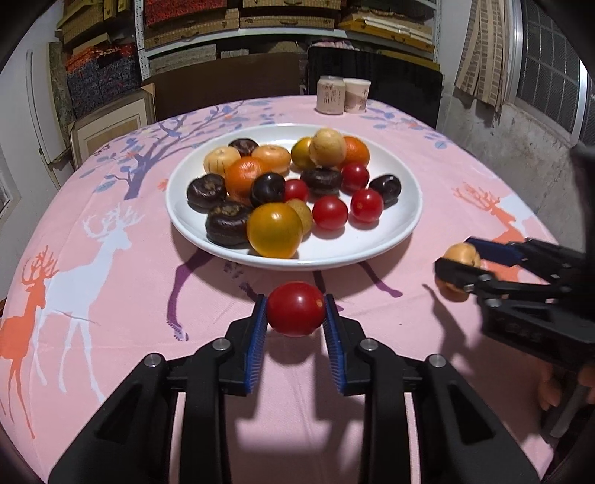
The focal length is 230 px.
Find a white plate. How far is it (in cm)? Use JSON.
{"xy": [321, 251], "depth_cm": 17.7}
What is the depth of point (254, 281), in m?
0.166
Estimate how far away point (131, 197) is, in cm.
24.4
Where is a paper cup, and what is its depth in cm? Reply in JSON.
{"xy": [356, 88], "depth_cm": 41.8}
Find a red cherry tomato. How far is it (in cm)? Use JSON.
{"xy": [296, 309], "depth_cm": 10.4}
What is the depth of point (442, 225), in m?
0.210
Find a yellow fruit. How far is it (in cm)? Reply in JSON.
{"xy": [327, 150], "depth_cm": 20.1}
